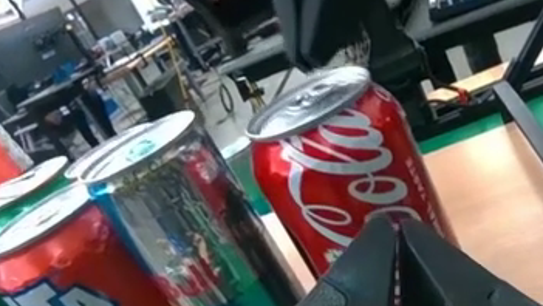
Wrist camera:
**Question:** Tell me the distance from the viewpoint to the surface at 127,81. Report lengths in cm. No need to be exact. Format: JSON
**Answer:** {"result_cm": 489}

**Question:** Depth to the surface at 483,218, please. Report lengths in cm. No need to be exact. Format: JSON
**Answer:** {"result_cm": 27}

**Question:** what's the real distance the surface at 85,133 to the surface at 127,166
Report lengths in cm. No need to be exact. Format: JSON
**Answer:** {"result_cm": 472}

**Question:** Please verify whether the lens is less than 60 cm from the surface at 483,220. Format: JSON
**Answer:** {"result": true}

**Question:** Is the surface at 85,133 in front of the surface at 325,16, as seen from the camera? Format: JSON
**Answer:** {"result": false}

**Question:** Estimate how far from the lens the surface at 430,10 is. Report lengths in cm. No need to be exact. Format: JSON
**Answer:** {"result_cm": 98}

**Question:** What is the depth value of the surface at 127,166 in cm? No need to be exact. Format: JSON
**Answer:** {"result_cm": 20}

